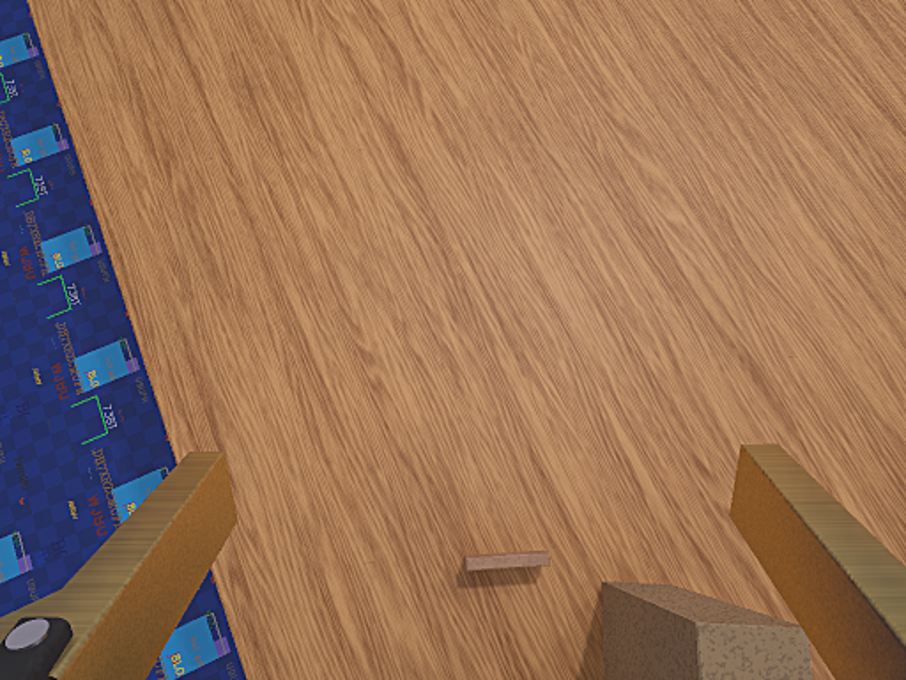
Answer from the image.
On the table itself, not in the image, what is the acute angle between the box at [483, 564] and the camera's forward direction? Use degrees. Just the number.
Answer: 84
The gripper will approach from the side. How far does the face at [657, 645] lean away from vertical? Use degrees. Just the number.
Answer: 0
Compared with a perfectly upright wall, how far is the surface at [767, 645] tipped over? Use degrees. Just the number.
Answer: 90
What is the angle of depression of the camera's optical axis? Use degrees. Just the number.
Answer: 73
